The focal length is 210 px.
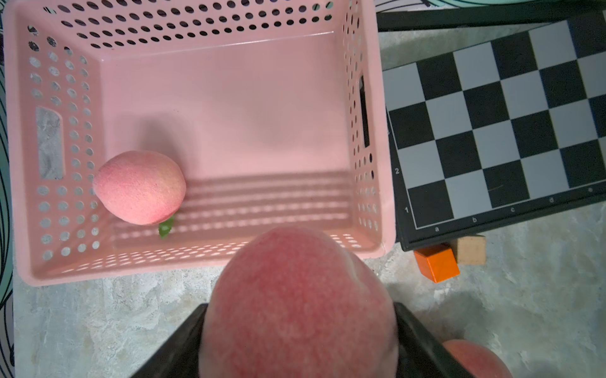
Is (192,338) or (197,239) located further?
(197,239)

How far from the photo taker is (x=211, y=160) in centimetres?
26.7

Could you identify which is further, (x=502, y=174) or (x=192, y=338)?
(x=502, y=174)

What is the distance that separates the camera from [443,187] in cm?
22.1

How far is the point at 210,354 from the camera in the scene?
67 mm

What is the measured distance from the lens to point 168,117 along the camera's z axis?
27.1cm

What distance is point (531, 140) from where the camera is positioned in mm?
218

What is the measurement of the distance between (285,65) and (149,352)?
38.6cm

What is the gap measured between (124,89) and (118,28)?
66mm

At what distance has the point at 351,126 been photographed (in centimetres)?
24.3

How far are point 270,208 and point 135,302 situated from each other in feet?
0.694

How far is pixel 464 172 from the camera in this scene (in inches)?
8.68

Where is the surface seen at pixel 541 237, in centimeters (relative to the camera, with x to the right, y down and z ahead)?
(29.3, 5.1, 25.6)

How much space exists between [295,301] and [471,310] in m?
0.306

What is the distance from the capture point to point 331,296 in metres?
0.067

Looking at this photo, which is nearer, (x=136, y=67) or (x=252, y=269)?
(x=252, y=269)

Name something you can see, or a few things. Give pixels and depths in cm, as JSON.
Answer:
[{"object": "orange cube", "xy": [437, 263], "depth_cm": 23.3}, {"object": "wooden block", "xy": [468, 250], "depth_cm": 23.1}, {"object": "basket", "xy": [131, 268], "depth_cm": 19.0}]

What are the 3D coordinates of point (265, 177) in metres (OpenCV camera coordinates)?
(-0.042, -0.017, 0.264)
